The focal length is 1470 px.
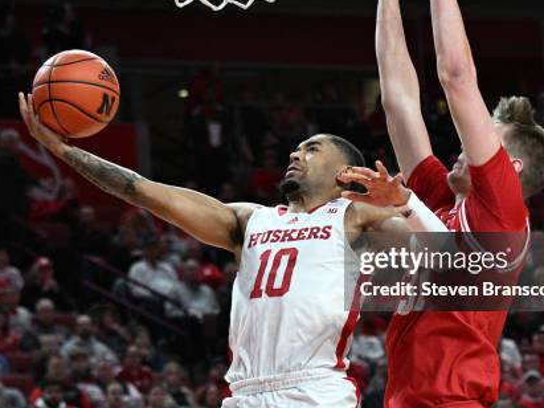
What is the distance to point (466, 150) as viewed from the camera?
15.0 feet

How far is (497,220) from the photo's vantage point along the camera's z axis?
465 cm

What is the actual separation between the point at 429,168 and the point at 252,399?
101cm

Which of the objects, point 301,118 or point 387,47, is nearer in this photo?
point 387,47

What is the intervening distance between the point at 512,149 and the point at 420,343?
0.72m

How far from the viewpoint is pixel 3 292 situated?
448 inches

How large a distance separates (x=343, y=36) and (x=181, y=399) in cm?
917

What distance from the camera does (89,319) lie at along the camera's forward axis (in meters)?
11.4

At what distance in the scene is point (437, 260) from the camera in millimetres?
4980

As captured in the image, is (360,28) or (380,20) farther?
(360,28)

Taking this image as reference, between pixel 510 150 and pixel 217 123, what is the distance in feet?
35.2

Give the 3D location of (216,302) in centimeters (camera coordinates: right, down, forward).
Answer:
(-49, 87, 1295)

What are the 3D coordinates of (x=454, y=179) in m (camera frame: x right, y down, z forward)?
(0.60, -0.08, 4.86)

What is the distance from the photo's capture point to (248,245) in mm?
5331

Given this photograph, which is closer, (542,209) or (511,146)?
(511,146)

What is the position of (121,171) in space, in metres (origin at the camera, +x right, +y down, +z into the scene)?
(-0.54, -0.12, 5.28)

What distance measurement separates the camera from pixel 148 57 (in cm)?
1836

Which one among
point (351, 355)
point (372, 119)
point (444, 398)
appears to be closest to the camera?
point (444, 398)

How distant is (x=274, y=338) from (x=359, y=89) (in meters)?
12.3

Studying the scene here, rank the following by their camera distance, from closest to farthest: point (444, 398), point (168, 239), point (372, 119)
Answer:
point (444, 398)
point (168, 239)
point (372, 119)

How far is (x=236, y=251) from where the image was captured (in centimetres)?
546

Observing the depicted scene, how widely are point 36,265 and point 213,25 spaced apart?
7.10 metres

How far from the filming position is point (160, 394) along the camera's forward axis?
1033cm
